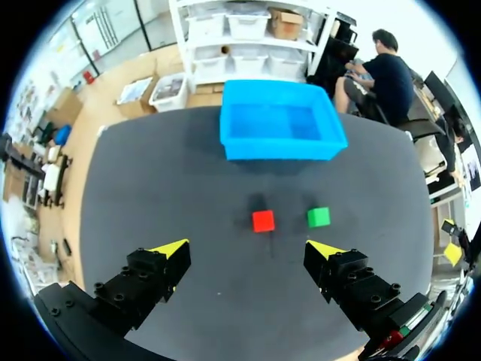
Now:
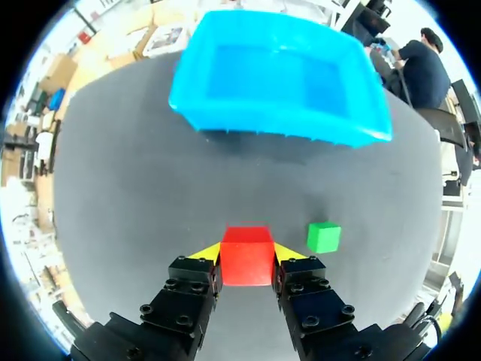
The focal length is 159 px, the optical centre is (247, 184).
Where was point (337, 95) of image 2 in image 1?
[312, 128]
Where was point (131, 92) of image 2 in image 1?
[172, 132]
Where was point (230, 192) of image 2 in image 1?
[253, 195]
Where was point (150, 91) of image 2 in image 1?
[188, 133]
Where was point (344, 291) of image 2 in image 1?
hidden
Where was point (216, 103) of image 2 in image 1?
[246, 139]
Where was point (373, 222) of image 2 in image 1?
[357, 208]
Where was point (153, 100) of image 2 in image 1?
[192, 140]
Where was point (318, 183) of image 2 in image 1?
[307, 185]
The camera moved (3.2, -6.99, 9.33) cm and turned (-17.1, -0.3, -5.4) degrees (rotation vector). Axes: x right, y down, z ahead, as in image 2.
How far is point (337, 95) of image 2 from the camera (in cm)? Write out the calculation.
Same point in image 1: (312, 128)
Lens distortion: too large to triangulate
Depth by eye ≈ 18.2 cm
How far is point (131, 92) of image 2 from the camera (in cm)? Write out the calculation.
Same point in image 1: (172, 132)
Lens distortion: too large to triangulate
Depth by eye ≈ 16.7 cm
